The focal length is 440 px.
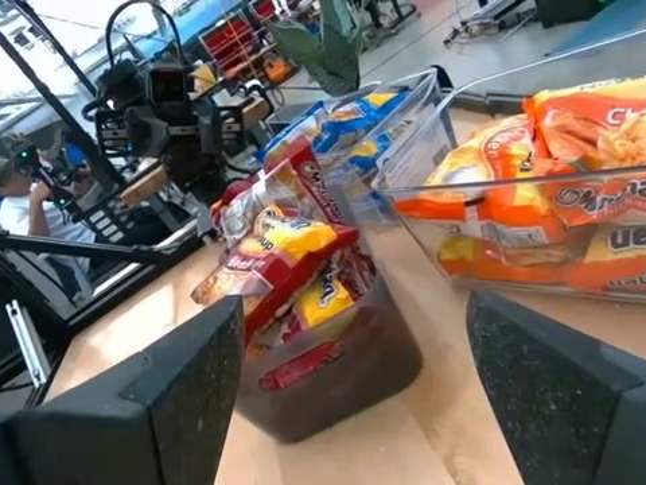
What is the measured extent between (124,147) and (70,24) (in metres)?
3.430

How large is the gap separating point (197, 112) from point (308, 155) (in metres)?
0.249

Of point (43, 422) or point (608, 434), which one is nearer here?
point (43, 422)

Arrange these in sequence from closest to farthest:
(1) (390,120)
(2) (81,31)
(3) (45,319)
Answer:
(1) (390,120) < (3) (45,319) < (2) (81,31)

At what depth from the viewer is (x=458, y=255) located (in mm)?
317

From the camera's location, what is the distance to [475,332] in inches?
3.97

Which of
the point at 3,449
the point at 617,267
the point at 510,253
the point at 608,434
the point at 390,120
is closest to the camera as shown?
the point at 3,449

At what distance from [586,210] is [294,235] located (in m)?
0.160

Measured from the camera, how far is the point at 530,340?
0.262ft

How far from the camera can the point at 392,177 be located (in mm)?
372

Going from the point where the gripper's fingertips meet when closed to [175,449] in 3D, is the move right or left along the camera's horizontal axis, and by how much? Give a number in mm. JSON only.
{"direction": "left", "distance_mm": 31}

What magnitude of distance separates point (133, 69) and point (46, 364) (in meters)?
0.466

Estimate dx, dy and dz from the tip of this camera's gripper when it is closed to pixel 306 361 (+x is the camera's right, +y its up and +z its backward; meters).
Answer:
(-0.019, -0.054, -0.157)

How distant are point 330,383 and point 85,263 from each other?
713mm

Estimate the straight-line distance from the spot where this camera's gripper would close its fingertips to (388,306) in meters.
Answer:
0.162

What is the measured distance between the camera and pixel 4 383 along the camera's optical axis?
74.6 centimetres

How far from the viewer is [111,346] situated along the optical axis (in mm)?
623

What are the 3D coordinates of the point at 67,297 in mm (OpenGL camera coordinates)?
(-477, -102, -806)

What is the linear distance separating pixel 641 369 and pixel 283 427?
0.842 feet

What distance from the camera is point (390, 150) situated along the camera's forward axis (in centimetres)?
41.0

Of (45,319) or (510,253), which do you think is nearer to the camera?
(510,253)

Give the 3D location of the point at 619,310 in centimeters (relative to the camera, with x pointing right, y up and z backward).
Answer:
(17.2, -3.9, -25.6)

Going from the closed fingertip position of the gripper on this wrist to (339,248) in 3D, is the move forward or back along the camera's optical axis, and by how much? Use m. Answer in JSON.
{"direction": "forward", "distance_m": 0.164}

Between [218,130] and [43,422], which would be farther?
[218,130]

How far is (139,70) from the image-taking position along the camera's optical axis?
56.4 cm

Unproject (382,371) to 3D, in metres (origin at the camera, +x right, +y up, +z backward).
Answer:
(0.037, -0.080, -0.276)

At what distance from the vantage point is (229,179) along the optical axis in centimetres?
72.1
